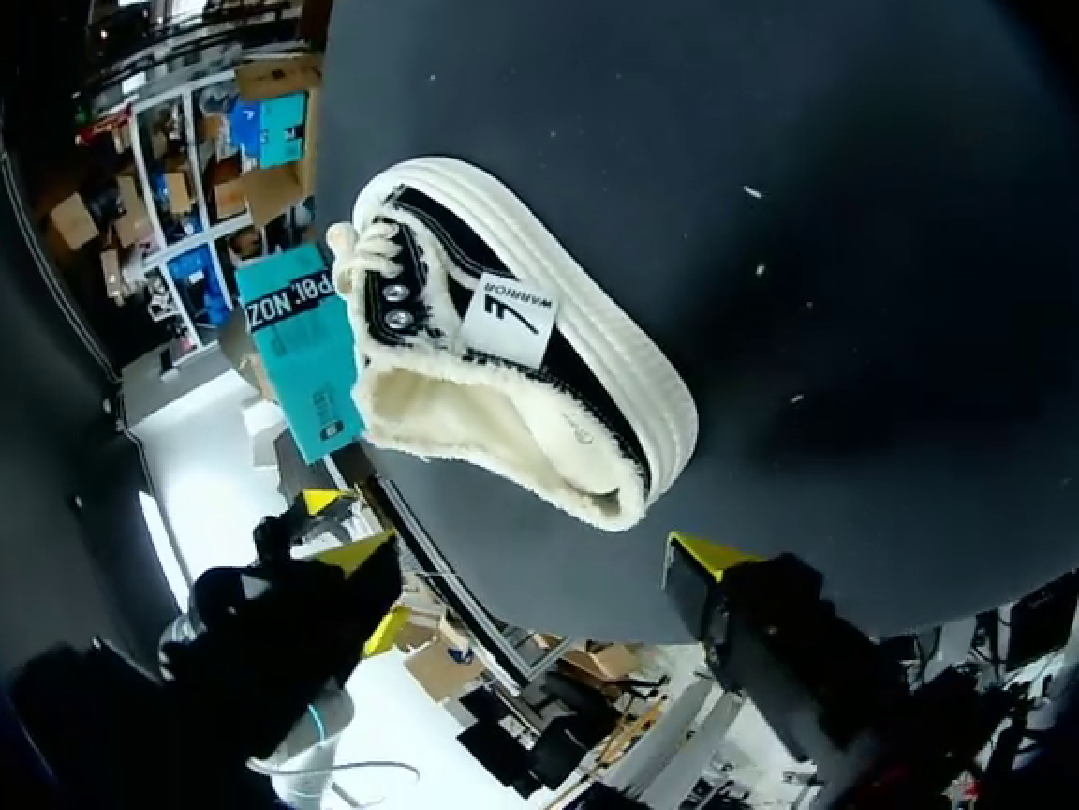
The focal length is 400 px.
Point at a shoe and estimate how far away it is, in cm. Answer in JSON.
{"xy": [566, 402], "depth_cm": 15.1}
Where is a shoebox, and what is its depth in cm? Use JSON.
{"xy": [300, 330], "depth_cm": 46.1}
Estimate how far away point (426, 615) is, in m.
1.391
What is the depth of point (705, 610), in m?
0.071
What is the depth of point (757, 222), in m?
0.111
